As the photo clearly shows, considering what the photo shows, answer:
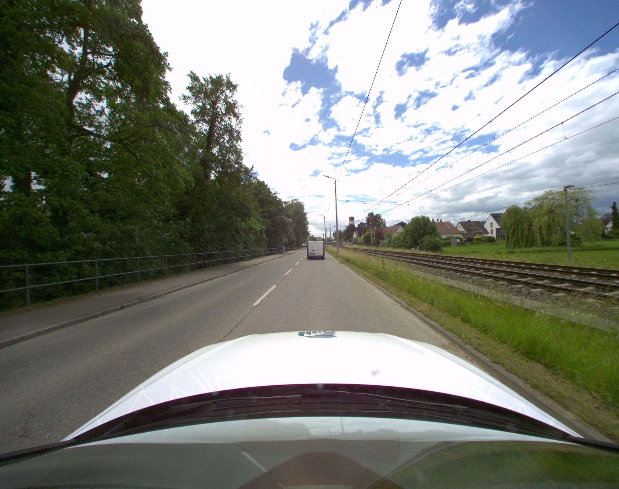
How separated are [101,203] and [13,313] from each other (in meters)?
7.74

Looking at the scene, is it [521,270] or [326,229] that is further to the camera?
[326,229]

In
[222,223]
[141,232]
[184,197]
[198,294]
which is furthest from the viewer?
[222,223]

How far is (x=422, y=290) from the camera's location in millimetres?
6324

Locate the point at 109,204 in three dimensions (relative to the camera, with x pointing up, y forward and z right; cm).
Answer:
(197, 1196, -1056)

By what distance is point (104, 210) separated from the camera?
11888 mm

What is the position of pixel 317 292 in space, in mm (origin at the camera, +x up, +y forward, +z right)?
(-1566, 7473, 132)

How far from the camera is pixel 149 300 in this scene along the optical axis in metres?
7.36

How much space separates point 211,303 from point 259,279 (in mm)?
4540

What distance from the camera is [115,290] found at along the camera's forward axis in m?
8.84

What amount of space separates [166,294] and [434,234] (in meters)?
45.1

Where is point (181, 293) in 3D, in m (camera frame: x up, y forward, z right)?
(-1.78, 8.26, -4.73)

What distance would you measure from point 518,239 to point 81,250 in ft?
232

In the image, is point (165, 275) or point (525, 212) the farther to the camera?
point (525, 212)

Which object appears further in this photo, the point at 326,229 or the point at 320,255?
the point at 326,229

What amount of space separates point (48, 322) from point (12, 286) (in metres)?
3.65

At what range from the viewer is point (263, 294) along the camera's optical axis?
24.3ft

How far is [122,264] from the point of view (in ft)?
32.3

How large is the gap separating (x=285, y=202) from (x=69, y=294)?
42271mm

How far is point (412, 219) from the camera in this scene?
159ft

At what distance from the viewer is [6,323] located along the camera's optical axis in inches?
201

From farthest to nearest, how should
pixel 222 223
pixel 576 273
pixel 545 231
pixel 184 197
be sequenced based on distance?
pixel 545 231, pixel 222 223, pixel 184 197, pixel 576 273

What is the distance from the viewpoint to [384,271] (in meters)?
9.35
